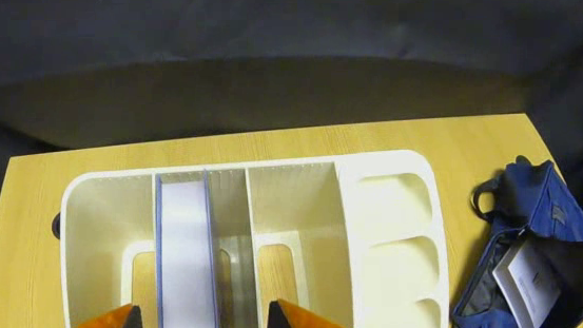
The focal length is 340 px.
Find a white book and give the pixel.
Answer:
(528, 288)

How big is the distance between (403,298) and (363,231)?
0.274 feet

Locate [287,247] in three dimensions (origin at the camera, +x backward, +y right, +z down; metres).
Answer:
(-0.410, -0.002, 0.118)

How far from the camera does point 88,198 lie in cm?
23.8

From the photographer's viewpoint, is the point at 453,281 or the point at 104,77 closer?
the point at 104,77

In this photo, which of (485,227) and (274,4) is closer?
(274,4)

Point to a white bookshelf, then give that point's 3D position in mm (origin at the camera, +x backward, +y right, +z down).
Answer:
(382, 228), at (-274, 79, 61)

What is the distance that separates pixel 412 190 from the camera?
0.296m

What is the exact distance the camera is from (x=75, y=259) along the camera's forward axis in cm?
21.4

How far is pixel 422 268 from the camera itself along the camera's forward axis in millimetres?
280

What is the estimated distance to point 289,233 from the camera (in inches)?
16.41

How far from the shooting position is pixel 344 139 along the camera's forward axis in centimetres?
52.6

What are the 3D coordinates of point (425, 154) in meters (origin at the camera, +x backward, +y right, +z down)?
(-0.542, 0.232, -0.018)

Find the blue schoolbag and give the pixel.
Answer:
(539, 206)

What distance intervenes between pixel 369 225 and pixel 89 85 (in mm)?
363

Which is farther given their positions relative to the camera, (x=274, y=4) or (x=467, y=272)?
(x=467, y=272)

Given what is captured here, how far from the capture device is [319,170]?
287 millimetres

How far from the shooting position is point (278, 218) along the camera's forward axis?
14.77 inches

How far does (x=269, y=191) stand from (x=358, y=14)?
10.00 inches

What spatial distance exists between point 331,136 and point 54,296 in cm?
47.3
